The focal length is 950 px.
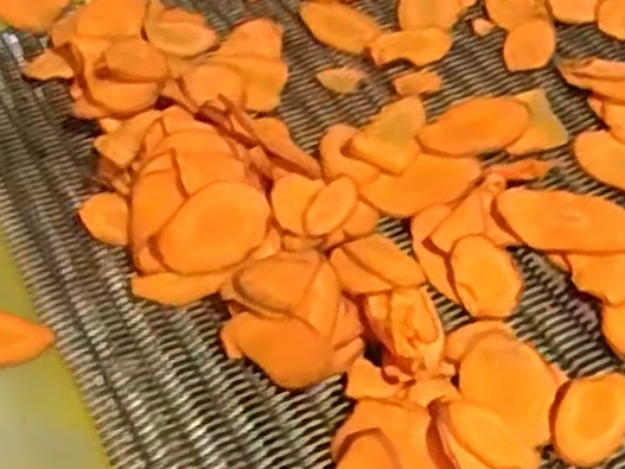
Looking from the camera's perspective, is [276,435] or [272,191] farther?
[272,191]

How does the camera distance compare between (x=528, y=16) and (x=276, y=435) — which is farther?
(x=528, y=16)

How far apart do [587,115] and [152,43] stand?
11.10 inches

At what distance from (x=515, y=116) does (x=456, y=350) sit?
0.174m

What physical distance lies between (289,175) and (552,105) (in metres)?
0.173

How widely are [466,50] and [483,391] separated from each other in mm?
257

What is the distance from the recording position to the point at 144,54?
1.993 ft

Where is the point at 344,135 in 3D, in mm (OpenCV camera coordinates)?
(19, -58, 556)

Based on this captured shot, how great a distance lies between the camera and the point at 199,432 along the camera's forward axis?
0.460 metres

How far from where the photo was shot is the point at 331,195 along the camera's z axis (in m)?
0.524

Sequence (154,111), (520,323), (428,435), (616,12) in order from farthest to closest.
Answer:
1. (616,12)
2. (154,111)
3. (520,323)
4. (428,435)

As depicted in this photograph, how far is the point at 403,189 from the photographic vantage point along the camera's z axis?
0.534m

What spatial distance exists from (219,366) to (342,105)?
0.196m

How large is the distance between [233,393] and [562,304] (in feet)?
0.562

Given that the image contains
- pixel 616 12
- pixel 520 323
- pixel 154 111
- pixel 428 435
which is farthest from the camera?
pixel 616 12

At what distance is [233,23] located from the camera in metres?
0.649

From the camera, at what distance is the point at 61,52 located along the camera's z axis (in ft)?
2.053

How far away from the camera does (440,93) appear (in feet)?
1.920

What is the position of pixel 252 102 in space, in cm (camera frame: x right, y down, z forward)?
(-3.8, -8.3, 59.3)

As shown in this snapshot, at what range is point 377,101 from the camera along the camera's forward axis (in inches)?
23.05

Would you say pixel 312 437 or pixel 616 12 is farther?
pixel 616 12

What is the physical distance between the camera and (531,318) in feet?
1.564

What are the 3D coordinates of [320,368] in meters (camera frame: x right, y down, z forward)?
(0.004, 0.063, 0.449)
